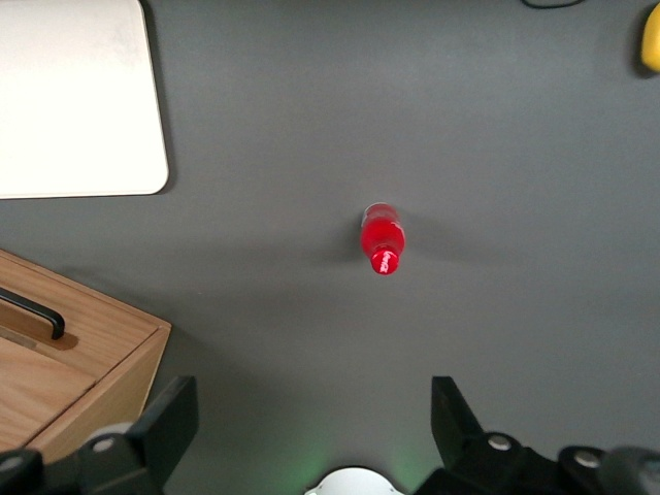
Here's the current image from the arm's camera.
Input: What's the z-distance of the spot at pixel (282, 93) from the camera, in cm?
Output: 53.6
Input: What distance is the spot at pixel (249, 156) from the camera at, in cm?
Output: 56.3
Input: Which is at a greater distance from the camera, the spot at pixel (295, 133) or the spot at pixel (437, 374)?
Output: spot at pixel (437, 374)
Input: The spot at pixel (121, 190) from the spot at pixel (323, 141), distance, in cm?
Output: 31.0
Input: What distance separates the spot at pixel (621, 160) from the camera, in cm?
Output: 53.0
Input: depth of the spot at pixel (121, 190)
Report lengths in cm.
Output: 58.8
